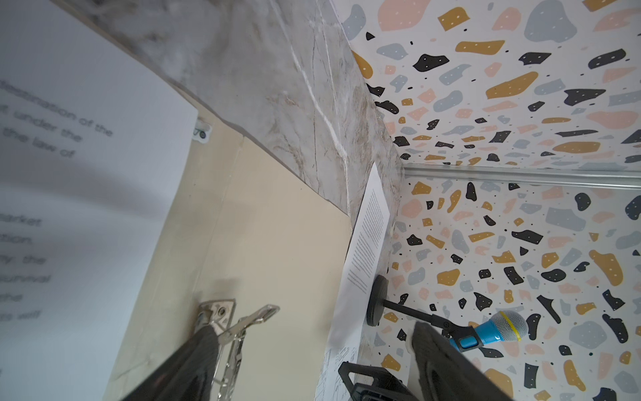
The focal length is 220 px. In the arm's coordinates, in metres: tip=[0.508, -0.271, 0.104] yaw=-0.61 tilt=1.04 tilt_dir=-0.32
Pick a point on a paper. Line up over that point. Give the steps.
Paper: at (96, 123)
Spot straight below the gripper: (195, 281)
Gap right in the image ~ -0.033 m
Gap up in the image ~ 0.082 m
Image right, in the arm's axes = (cos(yaw), sin(yaw)) = (cos(-0.61), sin(-0.61)) = (0.820, -0.573)
Image up, in the arm's axes = (-sin(yaw), cos(yaw)) = (0.573, 0.820)
Move = gap right * image right + gap up * image up = -0.033 * (0.820, -0.573) + 0.082 * (0.573, 0.820) = (0.020, 0.086) m
New position = tip + move = (0.508, -0.271) + (0.020, 0.086) = (0.528, -0.185) m
Length of the move = sqrt(0.020**2 + 0.086**2) = 0.088 m
Lined up to begin with (within 0.02 m)? 0.088 >= 0.02, so no
